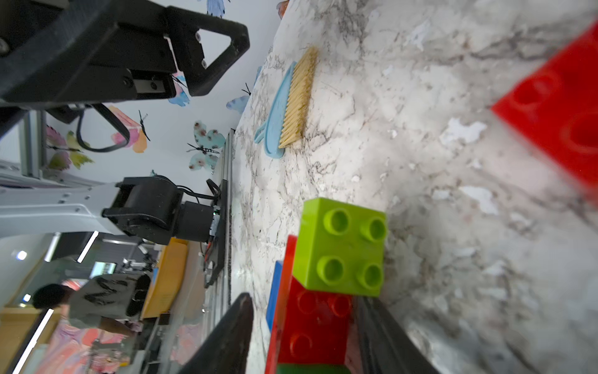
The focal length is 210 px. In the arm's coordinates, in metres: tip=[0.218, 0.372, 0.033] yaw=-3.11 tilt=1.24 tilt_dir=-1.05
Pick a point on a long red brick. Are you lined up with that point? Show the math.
Long red brick: pixel (311, 324)
Spot straight below the gripper: (301, 305)
Error right in the image ≈ 0.007 m
Error up in the image ≈ -0.006 m
Image right, in the arm's axes = (cos(yaw), sin(yaw)) = (cos(-3.11), sin(-3.11)) = (-1.000, -0.032)
Image up, in the arm's axes = (-sin(yaw), cos(yaw)) = (0.032, -1.000)
Move = error right × image right + error up × image up = 0.007 × (-1.000, -0.032) + (-0.006) × (0.032, -1.000) = (-0.007, 0.006) m
Target = tip + move = (0.218, 0.372) + (-0.007, 0.006) = (0.211, 0.378) m
Length of the move = √((-0.007)² + 0.006²) = 0.009 m
Lined up (within 0.02 m)? 0.009 < 0.02, so yes
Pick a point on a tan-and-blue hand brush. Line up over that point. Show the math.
Tan-and-blue hand brush: pixel (291, 103)
Spot straight below the gripper: (301, 305)
Error right in the image ≈ -0.053 m
Error up in the image ≈ 0.192 m
Image right, in the arm's axes = (cos(yaw), sin(yaw)) = (cos(-3.11), sin(-3.11)) = (-1.000, -0.032)
Image up, in the arm's axes = (-sin(yaw), cos(yaw)) = (0.032, -1.000)
Move = error right × image right + error up × image up = -0.053 × (-1.000, -0.032) + 0.192 × (0.032, -1.000) = (0.059, -0.190) m
Target = tip + move = (0.218, 0.372) + (0.059, -0.190) = (0.277, 0.182) m
Length of the move = √(0.059² + (-0.190)²) = 0.199 m
Lined up before moving (within 0.02 m)? 0.199 ≥ 0.02, so no
